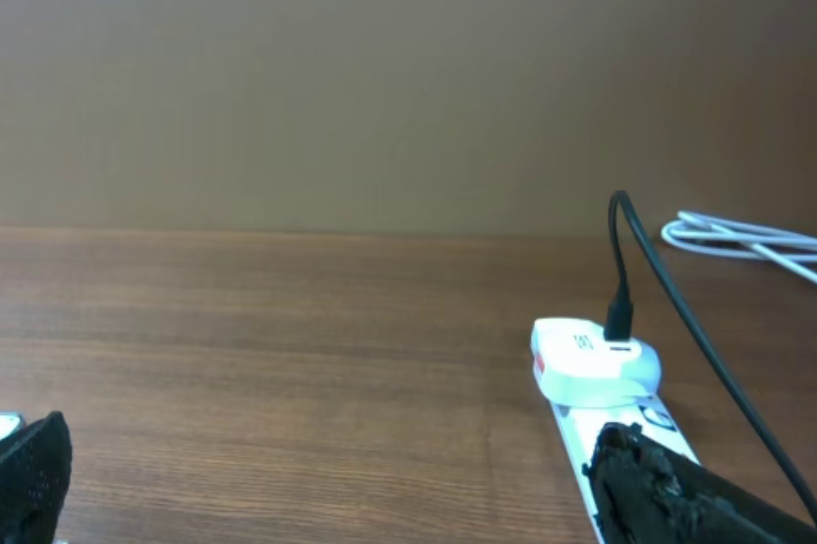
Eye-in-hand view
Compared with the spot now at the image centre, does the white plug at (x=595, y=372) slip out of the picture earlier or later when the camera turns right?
Later

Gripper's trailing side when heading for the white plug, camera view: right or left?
Left

